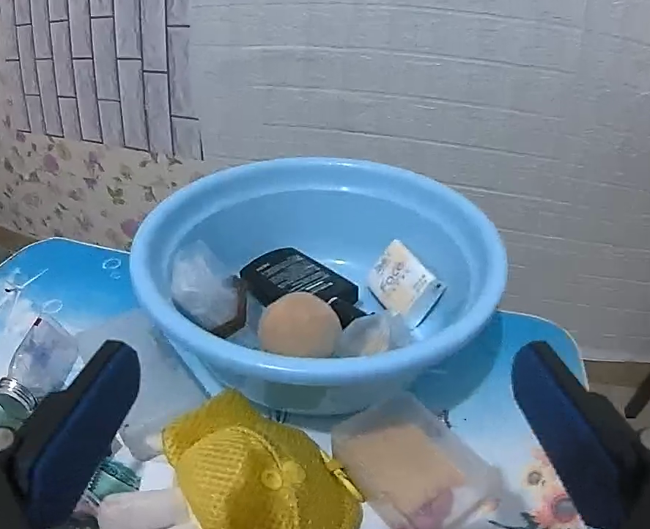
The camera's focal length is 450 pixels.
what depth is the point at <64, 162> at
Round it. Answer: Roughly 41 inches.
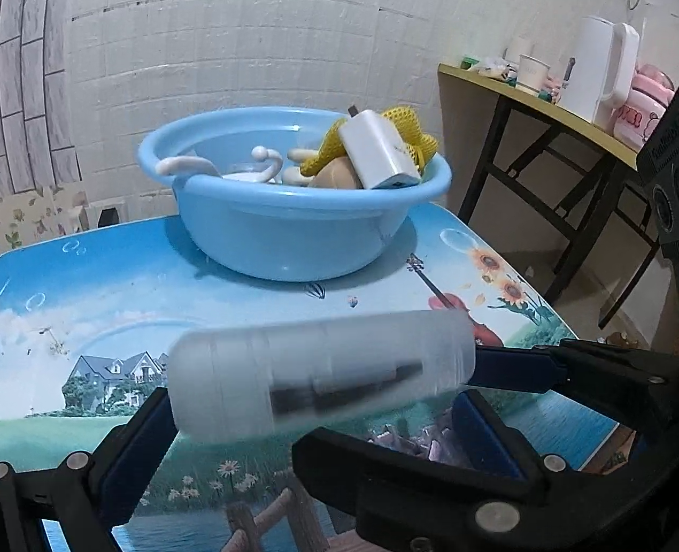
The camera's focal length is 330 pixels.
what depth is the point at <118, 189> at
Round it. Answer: Roughly 25 inches.
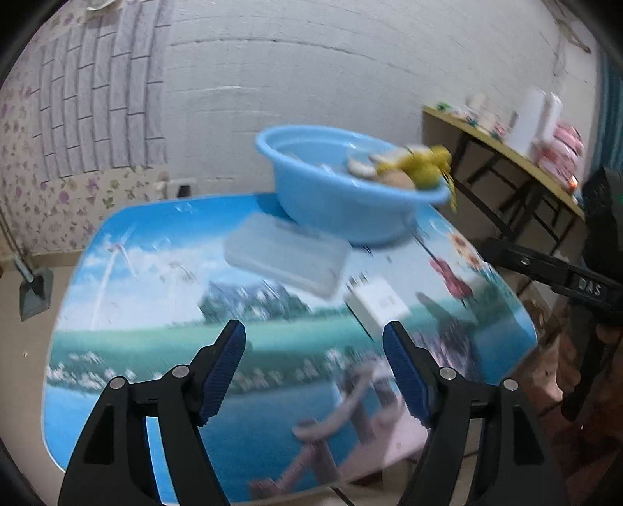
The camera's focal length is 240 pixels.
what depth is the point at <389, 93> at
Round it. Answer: Roughly 25 inches.
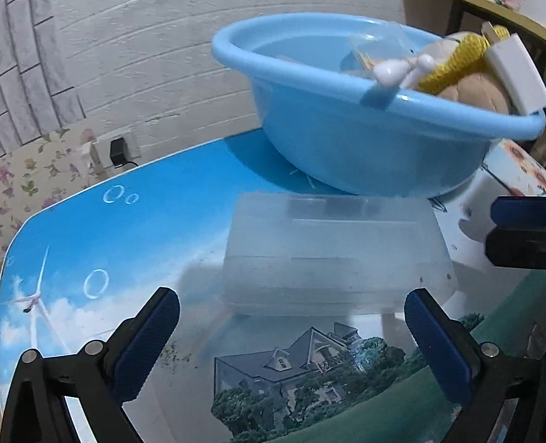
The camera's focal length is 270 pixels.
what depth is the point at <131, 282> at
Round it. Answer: Roughly 6 inches.
